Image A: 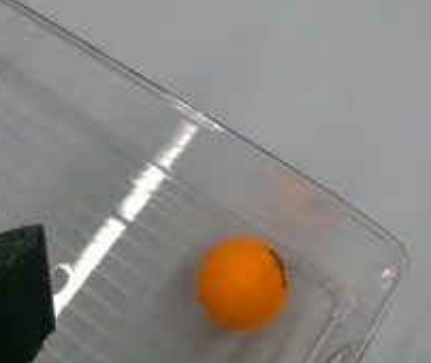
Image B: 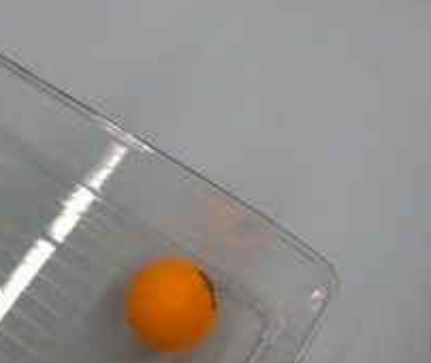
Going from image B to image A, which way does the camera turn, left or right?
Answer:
Left
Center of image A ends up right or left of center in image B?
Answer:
Left
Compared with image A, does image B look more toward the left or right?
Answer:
Right
